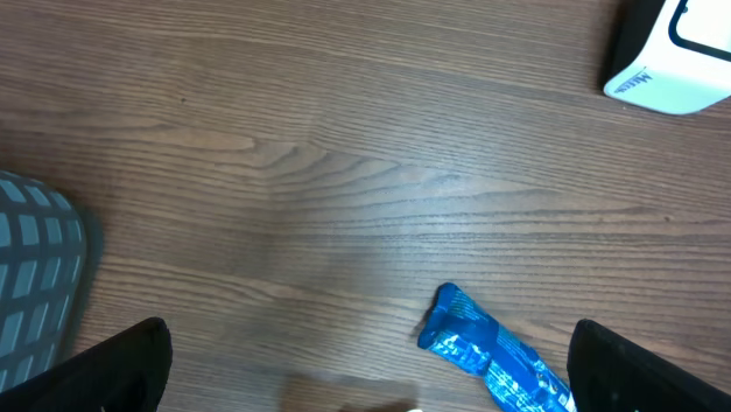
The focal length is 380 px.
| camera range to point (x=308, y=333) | 33 cm |
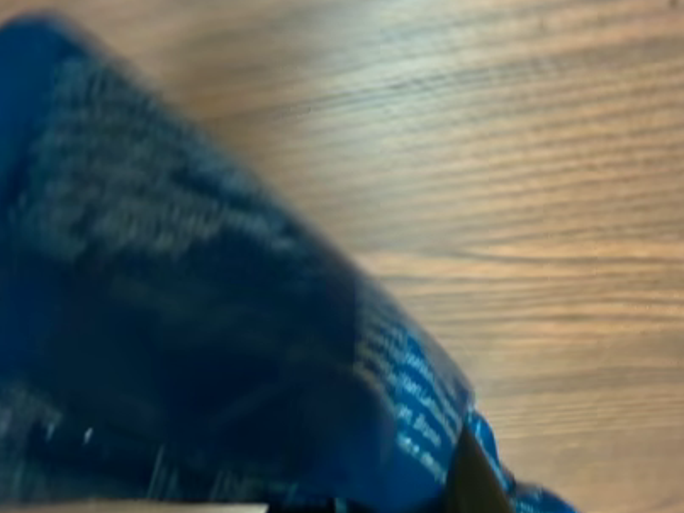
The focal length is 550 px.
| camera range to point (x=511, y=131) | 25 cm |
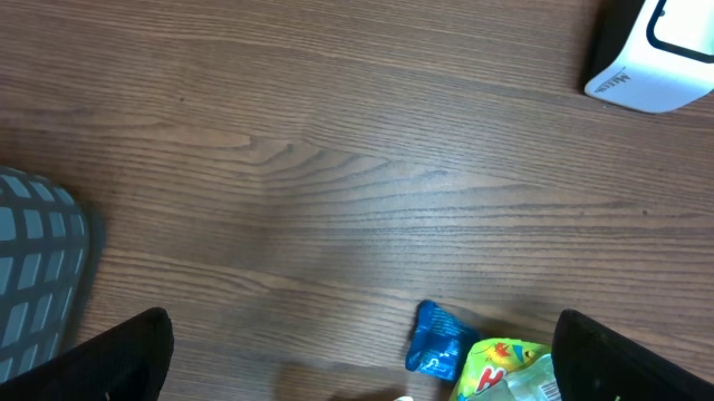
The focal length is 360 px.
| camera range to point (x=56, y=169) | 33 cm |
